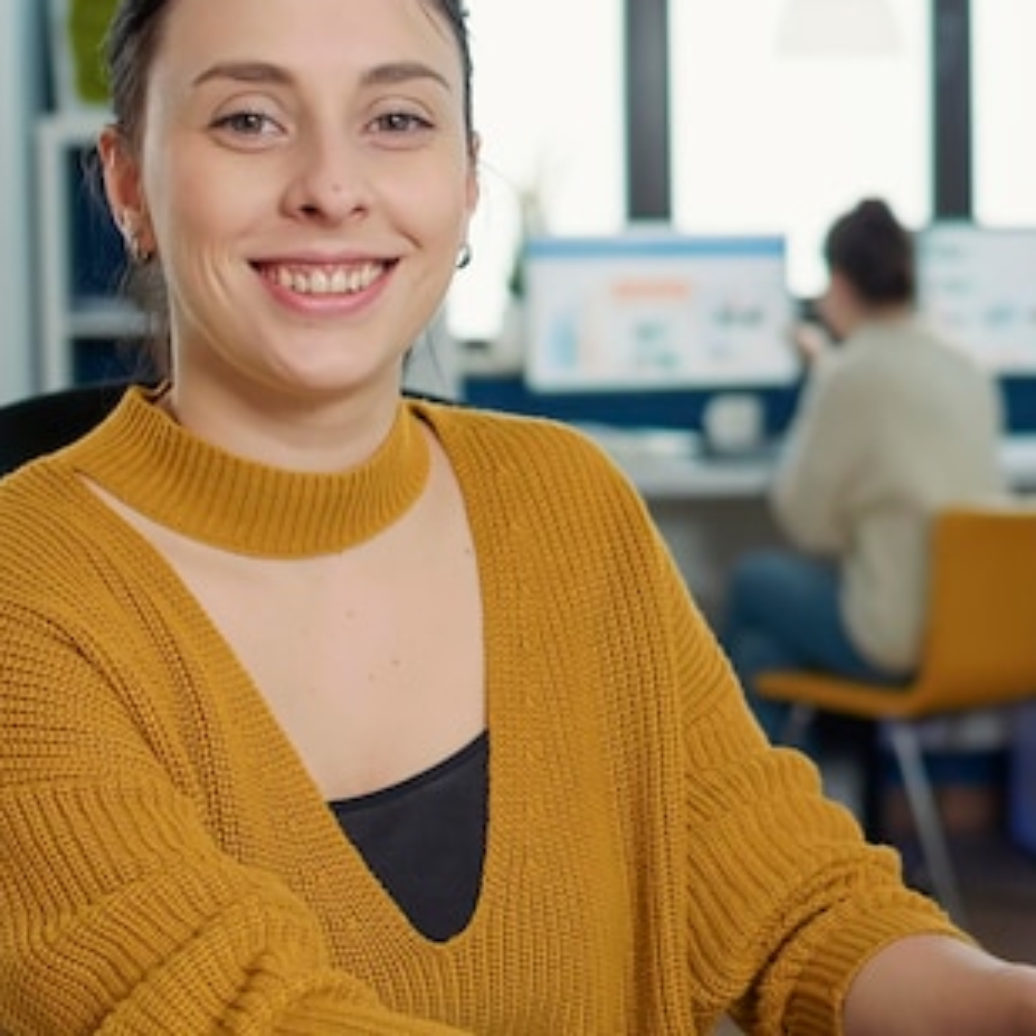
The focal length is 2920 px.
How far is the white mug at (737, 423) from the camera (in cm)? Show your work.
Edges: (701, 423), (765, 423)
True size ≈ 11.8 cm
Size in pixels = 765 - 701 = 64 px
Depth = focal length × true size / size in pixels = 2920 × 11.8 / 64 = 538.4 cm
